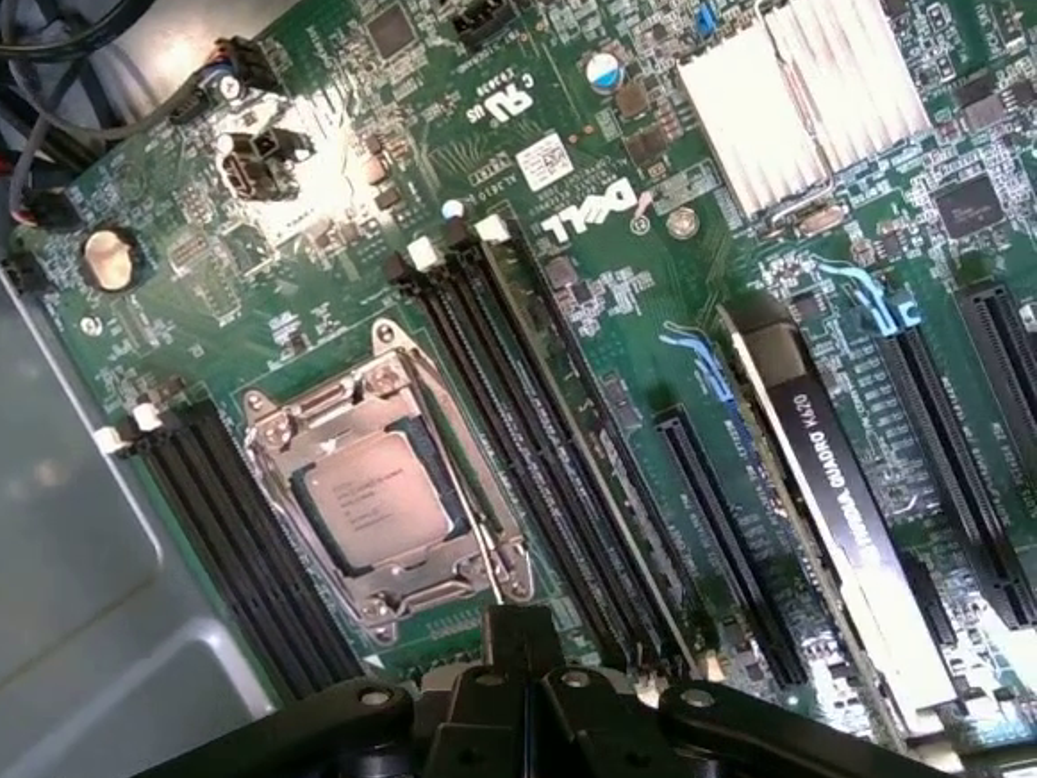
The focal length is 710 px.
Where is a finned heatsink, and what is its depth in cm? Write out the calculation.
Position in the image: (809, 93)
Opposite edges: (767, 12), (839, 169)
Apparent size = √((839 − 767)² + (169 − 12)²) = 173 px
Actual size ≈ 4.1 cm
Depth = focal length × actual size / apparent size = 710 × 4.1 / 173 = 16.8 cm
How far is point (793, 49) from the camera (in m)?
0.165
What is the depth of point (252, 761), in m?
0.085
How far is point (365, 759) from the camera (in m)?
0.096
